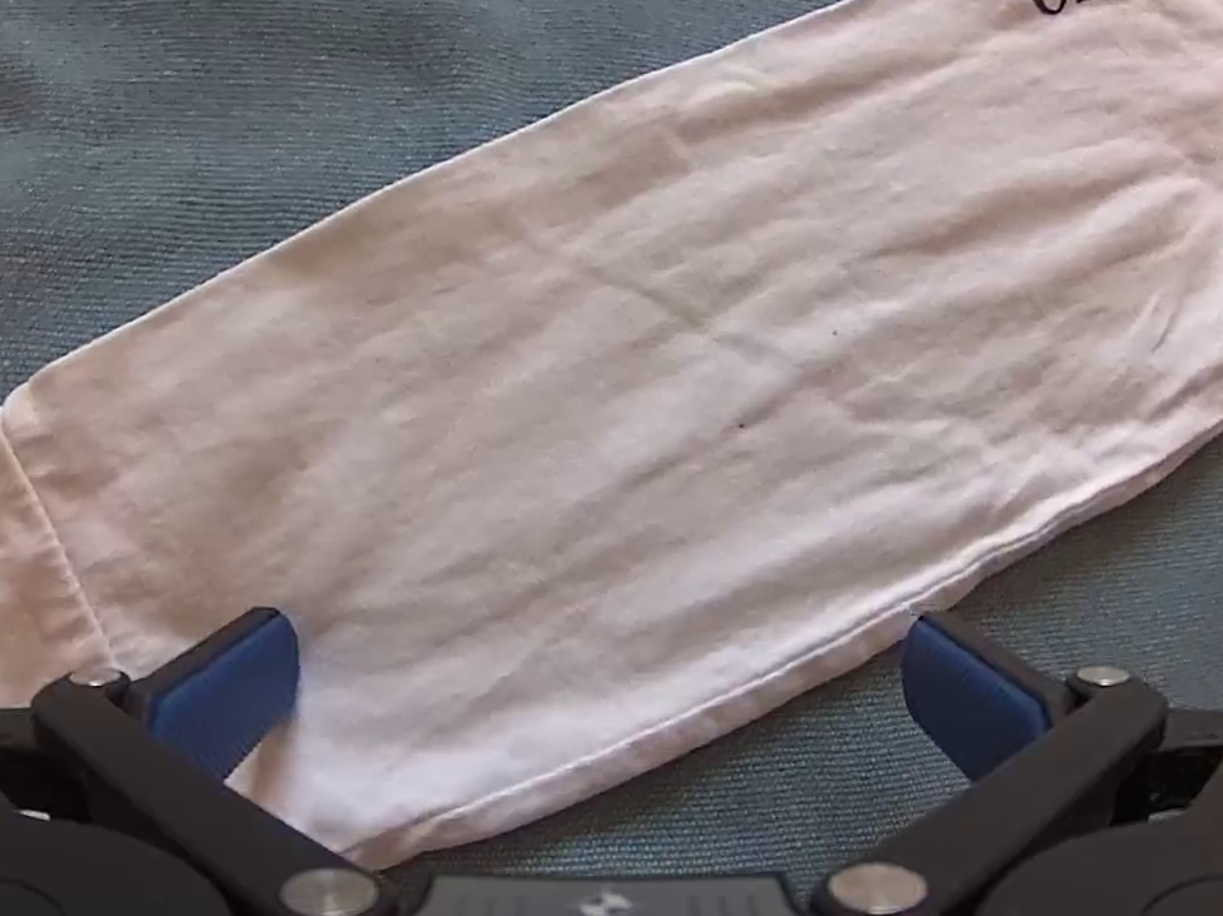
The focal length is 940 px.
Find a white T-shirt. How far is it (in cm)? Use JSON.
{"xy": [616, 427], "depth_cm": 16.7}
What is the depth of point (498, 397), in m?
0.164
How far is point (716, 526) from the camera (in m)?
0.166
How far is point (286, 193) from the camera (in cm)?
16.6
